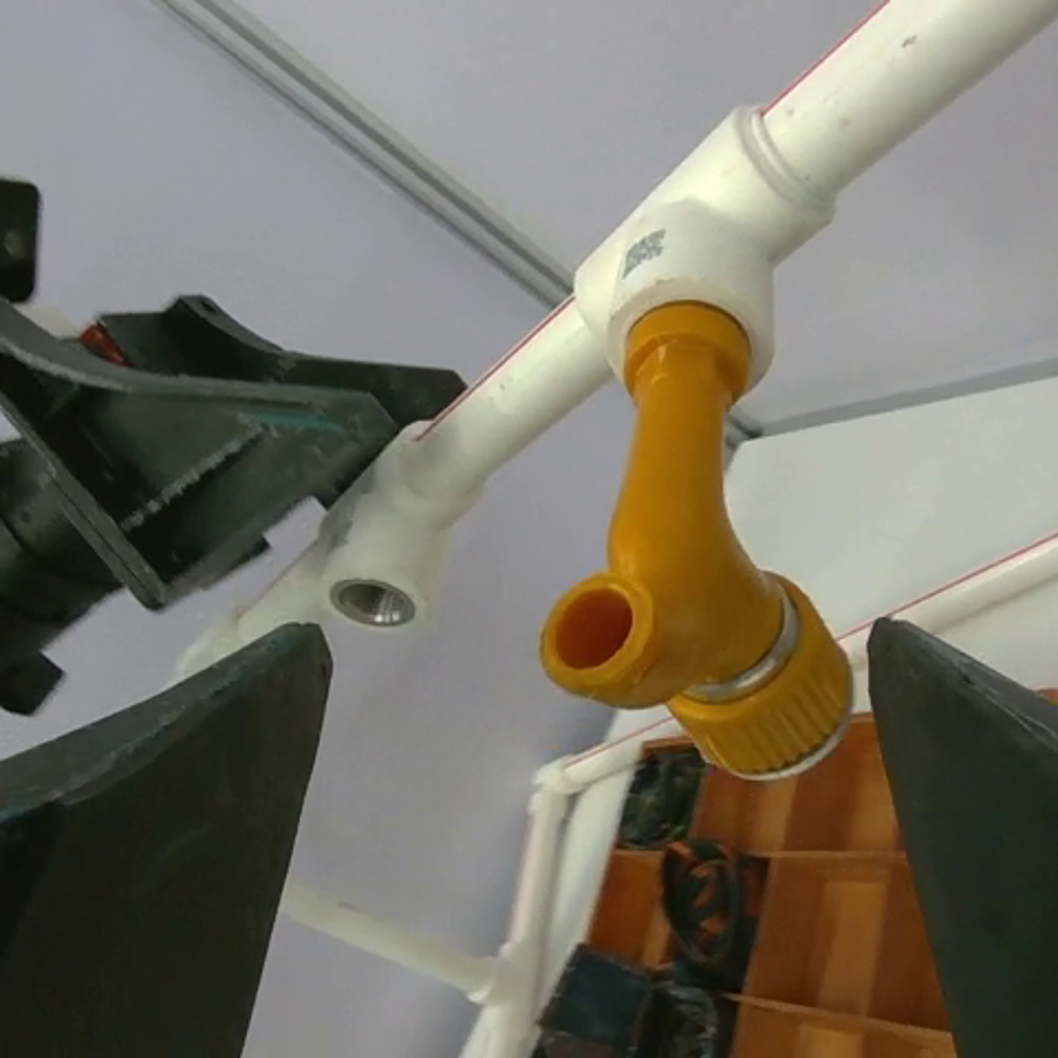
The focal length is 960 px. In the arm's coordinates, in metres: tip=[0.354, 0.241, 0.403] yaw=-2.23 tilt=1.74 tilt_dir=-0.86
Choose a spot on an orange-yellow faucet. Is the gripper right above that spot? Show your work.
Orange-yellow faucet: pixel (682, 629)
Going straight down, the gripper lands at: (640, 669)
Error right in the picture ~ 0.004 m
Error up in the picture ~ 0.011 m
Picture right, in the arm's axes = (cos(yaw), sin(yaw)) = (cos(-2.23), sin(-2.23)) = (-0.612, -0.790)
Picture up, in the arm's axes = (-sin(yaw), cos(yaw)) = (0.790, -0.612)
Move = error right * picture right + error up * picture up = 0.004 * (-0.612, -0.790) + 0.011 * (0.790, -0.612) = (0.006, -0.010) m
New position = tip + move = (0.354, 0.241) + (0.006, -0.010) = (0.360, 0.231) m
Distance to move = sqrt(0.006**2 + (-0.010)**2) = 0.012 m
Lined up (within 0.02 m)? 0.012 < 0.02, so yes
